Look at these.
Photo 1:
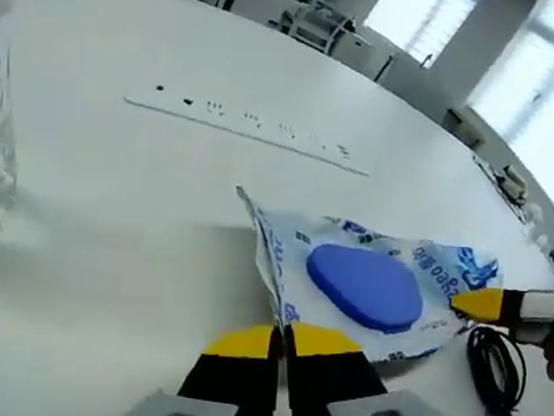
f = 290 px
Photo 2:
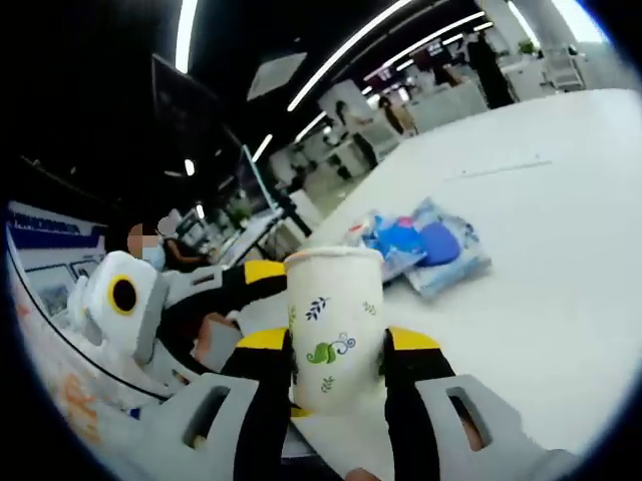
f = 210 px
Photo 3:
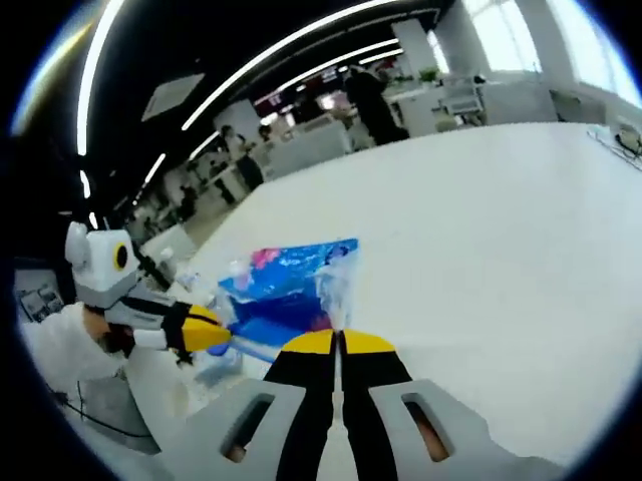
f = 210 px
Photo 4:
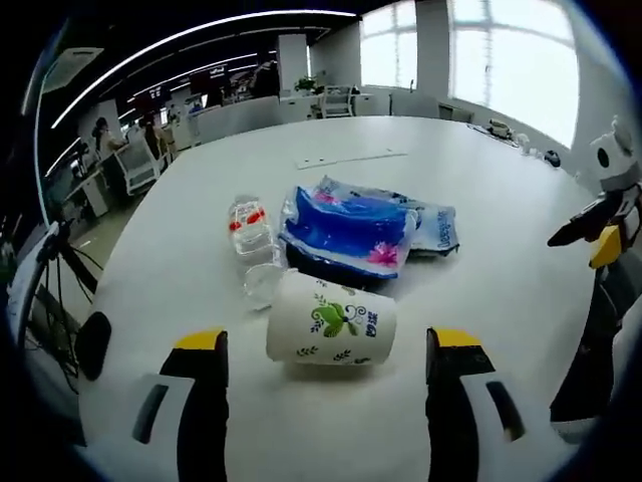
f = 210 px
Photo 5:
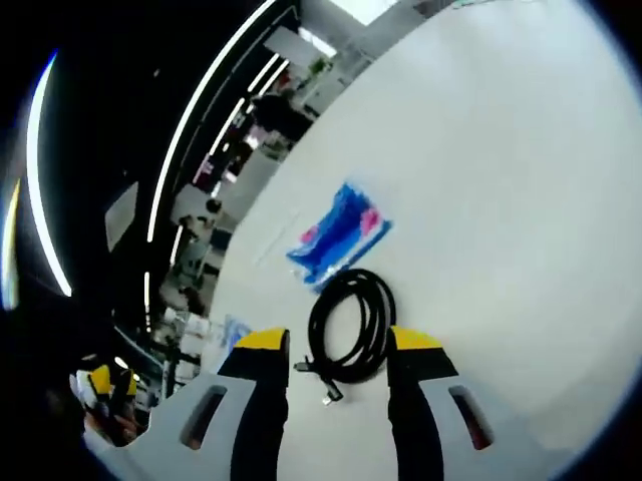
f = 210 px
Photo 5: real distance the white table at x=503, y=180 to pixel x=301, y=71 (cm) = 589.3
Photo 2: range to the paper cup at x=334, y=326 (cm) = 8.8
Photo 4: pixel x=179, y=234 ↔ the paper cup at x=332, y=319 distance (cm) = 30.7
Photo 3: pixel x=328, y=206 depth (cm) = 58.1
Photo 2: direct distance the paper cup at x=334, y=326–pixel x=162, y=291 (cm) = 14.6
